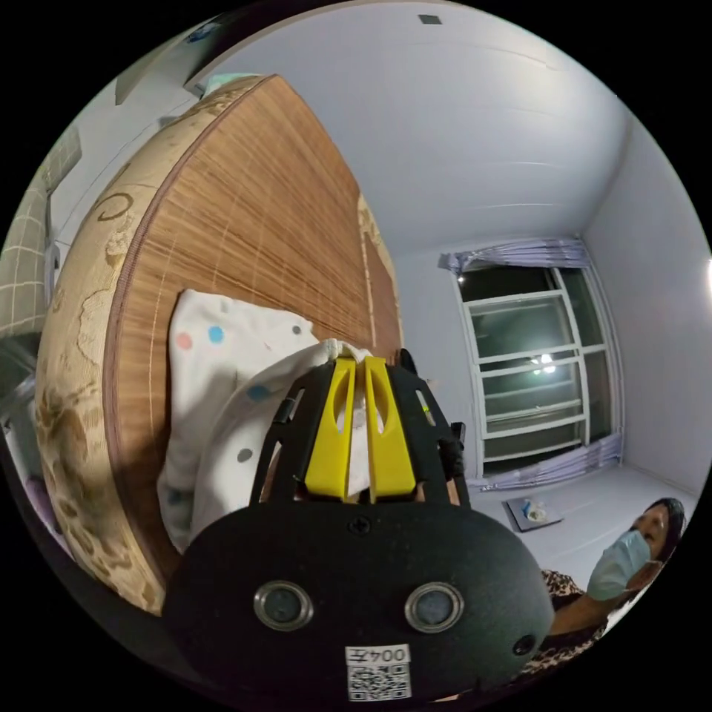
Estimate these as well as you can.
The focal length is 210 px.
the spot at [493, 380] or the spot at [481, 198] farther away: the spot at [493, 380]
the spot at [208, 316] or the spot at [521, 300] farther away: the spot at [521, 300]
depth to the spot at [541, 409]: 7.2 ft
